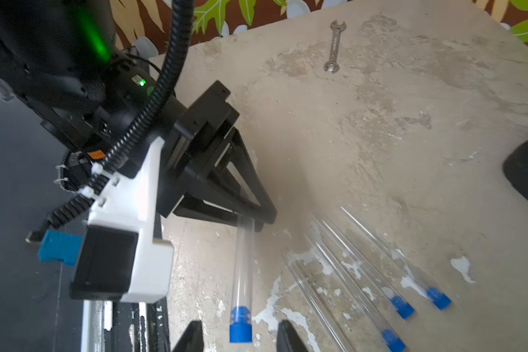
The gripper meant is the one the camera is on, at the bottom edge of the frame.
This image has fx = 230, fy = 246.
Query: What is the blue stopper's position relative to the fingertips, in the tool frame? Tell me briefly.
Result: I'd say 17.1 cm right, 15.5 cm down and 10.4 cm forward.
